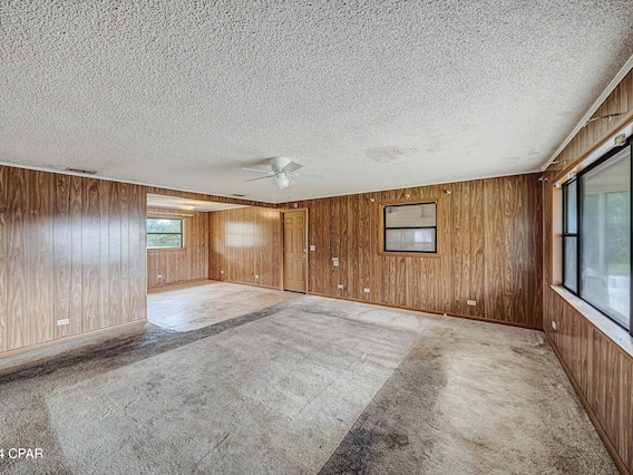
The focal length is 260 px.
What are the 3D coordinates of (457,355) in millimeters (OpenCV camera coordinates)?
(1672, 1391, 3065)

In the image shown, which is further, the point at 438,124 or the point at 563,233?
the point at 563,233

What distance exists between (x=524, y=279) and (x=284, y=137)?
4.14 m

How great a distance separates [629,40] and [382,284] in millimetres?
4554

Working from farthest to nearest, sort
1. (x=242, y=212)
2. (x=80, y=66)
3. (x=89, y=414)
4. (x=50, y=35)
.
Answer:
(x=242, y=212)
(x=89, y=414)
(x=80, y=66)
(x=50, y=35)

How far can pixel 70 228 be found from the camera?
12.5 feet

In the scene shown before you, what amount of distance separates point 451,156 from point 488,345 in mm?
2440

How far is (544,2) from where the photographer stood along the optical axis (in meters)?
1.06

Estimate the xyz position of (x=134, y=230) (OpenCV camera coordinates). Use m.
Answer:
(-3.07, -0.12, 4.48)

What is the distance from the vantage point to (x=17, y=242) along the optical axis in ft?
11.1

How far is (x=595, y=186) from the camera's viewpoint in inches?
92.0

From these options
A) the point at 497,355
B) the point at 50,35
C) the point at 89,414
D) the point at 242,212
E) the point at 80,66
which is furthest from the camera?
the point at 242,212

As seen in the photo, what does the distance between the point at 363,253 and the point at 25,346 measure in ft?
17.6

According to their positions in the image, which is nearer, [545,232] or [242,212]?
[545,232]

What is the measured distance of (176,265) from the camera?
8301 millimetres

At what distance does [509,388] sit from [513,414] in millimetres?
404

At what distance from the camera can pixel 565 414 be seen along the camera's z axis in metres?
2.01

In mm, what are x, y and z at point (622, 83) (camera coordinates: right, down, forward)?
(1888, -952, 1579)

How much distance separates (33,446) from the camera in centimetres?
180

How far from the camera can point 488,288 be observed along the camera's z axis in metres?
4.25

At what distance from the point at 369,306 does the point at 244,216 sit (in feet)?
15.4

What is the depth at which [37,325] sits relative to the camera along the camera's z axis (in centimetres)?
351
